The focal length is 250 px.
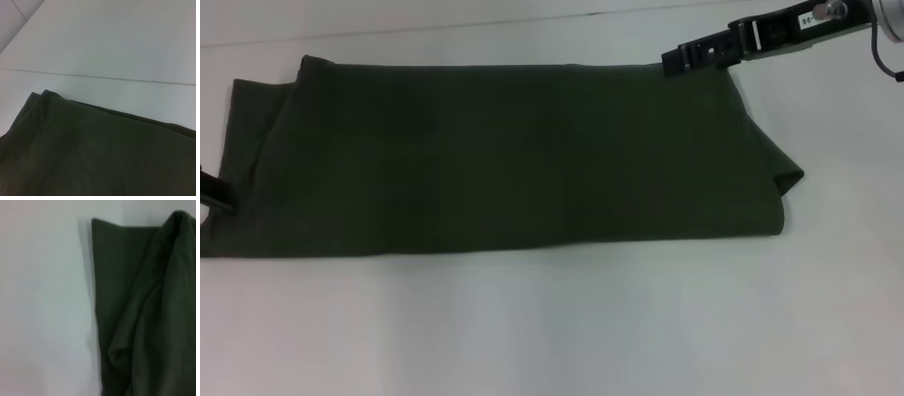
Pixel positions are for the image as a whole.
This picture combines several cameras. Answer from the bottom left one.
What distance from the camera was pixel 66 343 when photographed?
9.35 inches

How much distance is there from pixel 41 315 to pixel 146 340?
10.3cm

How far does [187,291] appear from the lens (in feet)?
0.84

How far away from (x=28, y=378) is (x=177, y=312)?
152 millimetres

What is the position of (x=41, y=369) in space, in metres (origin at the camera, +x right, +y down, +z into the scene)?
(-0.052, 0.065, 0.226)

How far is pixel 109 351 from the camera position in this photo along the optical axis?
0.24 m

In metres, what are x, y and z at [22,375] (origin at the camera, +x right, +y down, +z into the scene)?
(-0.067, 0.069, 0.221)

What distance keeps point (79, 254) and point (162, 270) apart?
8.8cm

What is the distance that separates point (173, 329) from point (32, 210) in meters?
0.19

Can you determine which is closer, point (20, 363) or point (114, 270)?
point (20, 363)

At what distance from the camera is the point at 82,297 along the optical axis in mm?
255

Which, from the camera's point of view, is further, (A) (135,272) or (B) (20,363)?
(A) (135,272)

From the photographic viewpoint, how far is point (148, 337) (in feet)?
0.78

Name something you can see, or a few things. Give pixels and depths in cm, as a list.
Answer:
- shirt [155,314]: 24.5 cm

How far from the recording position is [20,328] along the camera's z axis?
0.761 feet

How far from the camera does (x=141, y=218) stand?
298mm

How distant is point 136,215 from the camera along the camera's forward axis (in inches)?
11.71
